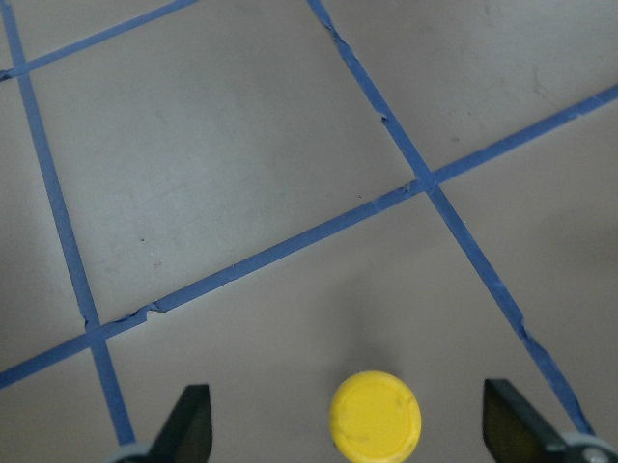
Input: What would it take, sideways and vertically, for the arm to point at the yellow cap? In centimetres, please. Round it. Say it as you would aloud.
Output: Two centimetres right, two centimetres down
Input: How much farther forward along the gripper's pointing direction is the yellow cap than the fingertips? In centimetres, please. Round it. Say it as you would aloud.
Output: Three centimetres
